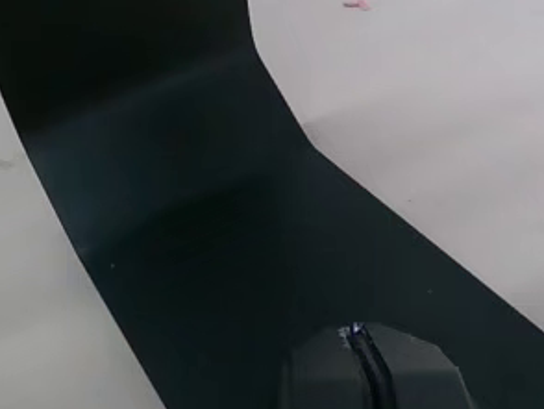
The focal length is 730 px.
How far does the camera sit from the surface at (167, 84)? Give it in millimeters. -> 145 mm
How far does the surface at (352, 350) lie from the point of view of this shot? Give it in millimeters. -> 84 mm
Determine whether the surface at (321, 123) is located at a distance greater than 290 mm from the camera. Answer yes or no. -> No
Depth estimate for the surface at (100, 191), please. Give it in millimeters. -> 139 mm
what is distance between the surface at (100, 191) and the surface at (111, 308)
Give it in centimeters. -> 2.5 cm
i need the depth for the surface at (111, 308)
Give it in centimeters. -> 12.5 cm
